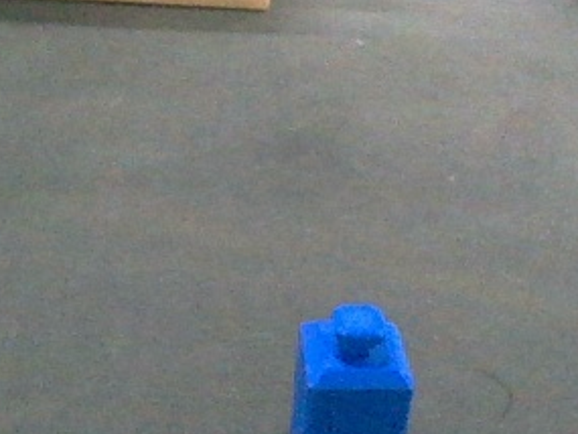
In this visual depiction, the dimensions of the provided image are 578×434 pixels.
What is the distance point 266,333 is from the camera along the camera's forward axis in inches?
19.19

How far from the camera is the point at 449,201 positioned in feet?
2.18

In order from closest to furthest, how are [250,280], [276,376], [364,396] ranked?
[364,396]
[276,376]
[250,280]

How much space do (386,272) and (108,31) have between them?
0.63m

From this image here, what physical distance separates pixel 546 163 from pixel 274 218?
281 millimetres

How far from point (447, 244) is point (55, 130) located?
37.6 cm

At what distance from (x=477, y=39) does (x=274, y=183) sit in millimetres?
543

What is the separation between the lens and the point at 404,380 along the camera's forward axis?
1.134ft

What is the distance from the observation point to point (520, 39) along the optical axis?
1.12 meters

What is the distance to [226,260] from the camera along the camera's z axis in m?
0.56

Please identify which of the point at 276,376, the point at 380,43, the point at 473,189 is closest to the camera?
the point at 276,376

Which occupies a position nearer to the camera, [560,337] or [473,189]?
[560,337]

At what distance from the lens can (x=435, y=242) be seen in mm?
602

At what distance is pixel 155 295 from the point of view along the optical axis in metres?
0.52

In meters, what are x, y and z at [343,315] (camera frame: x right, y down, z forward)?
(0.023, 0.042, 0.351)

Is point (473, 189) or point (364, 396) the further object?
point (473, 189)

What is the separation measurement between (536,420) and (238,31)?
76.0 cm

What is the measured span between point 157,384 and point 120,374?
22 mm

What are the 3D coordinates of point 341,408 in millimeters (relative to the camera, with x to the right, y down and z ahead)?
(22, 82, 345)

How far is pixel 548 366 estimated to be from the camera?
1.568 feet

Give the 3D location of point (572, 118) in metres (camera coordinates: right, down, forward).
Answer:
(0.289, -0.100, 0.863)

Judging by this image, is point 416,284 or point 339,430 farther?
point 416,284

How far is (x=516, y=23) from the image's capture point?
47.33 inches
